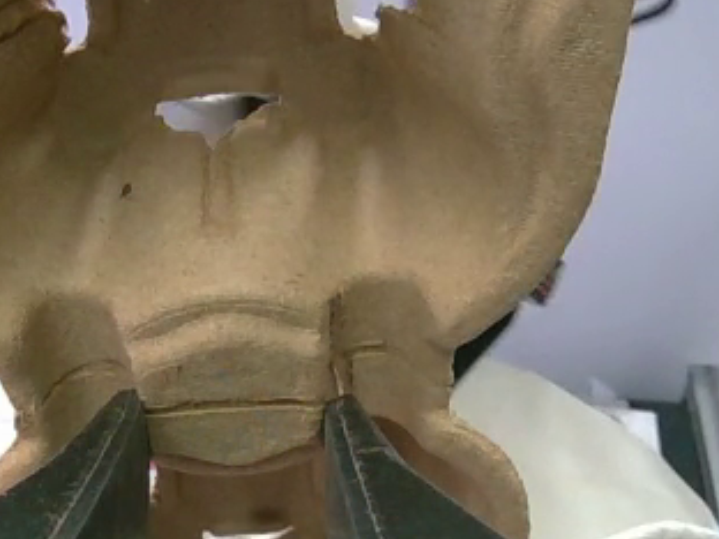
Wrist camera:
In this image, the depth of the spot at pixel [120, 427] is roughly 12.3cm.
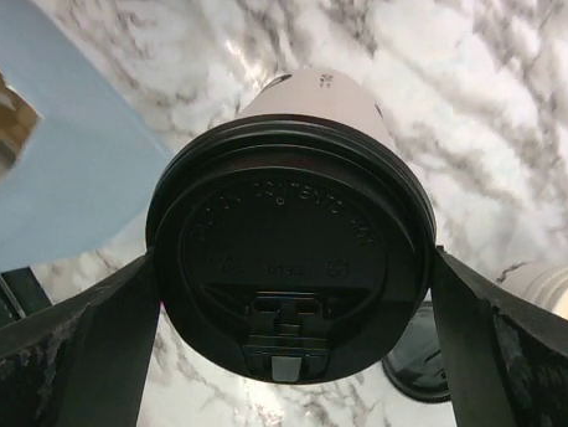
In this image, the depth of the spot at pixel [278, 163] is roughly 12.4cm.
